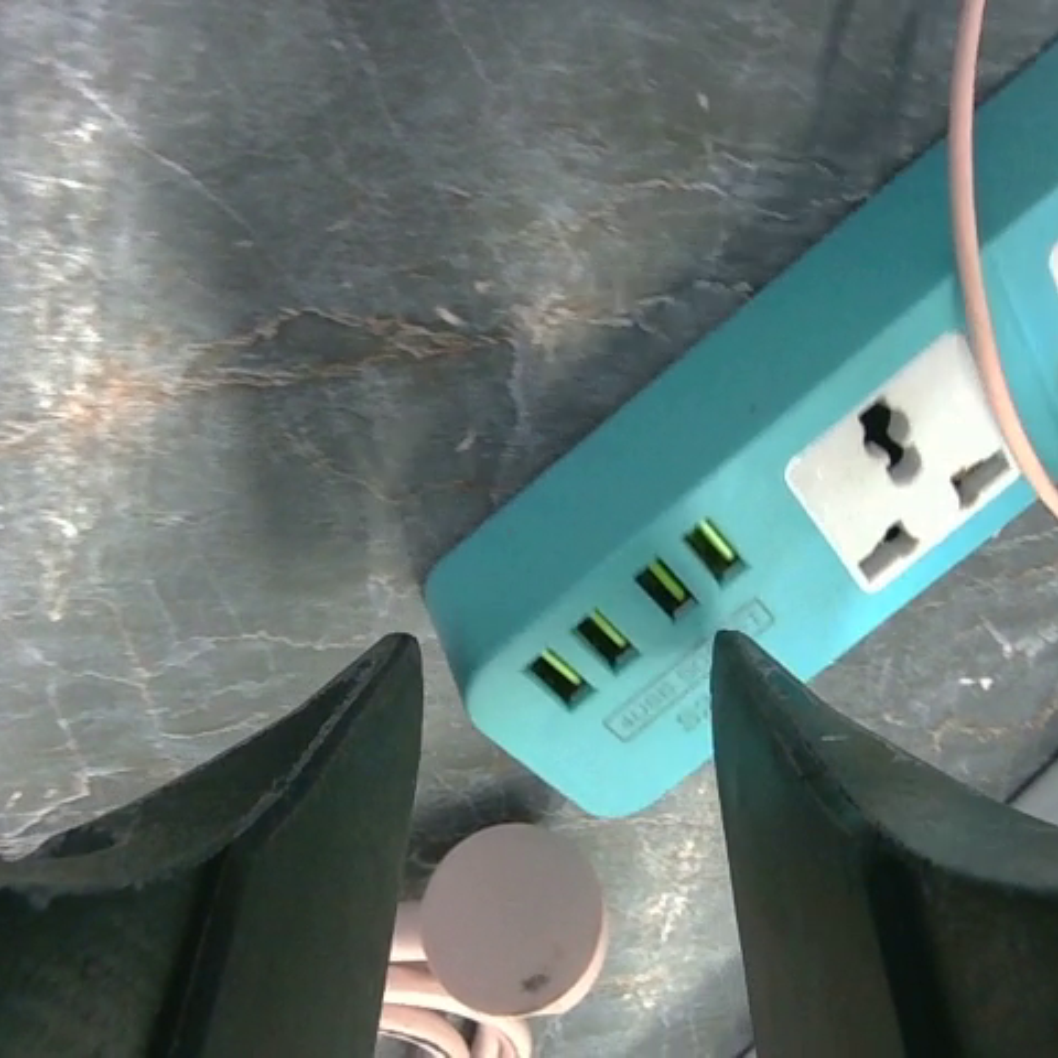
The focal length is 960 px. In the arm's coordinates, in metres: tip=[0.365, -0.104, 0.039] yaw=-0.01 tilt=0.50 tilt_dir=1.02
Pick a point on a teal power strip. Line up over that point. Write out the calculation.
Teal power strip: at (666, 541)
Going straight down, the gripper lands at: (562, 651)
Gap right in the image ≈ 0.016 m
Gap up in the image ≈ 0.018 m
Image right, in the arm's axes = (cos(yaw), sin(yaw)) = (cos(-0.01), sin(-0.01)) = (1.000, -0.010)
Image up, in the arm's axes = (-sin(yaw), cos(yaw)) = (0.010, 1.000)
Move = gap right * image right + gap up * image up = 0.016 * (1.000, -0.010) + 0.018 * (0.010, 1.000) = (0.016, 0.018) m
New position = tip + move = (0.365, -0.104) + (0.016, 0.018) = (0.381, -0.086) m
Length of the move = sqrt(0.016^2 + 0.018^2) = 0.024 m
Lined up already (within 0.02 m)? 0.024 >= 0.02, so no
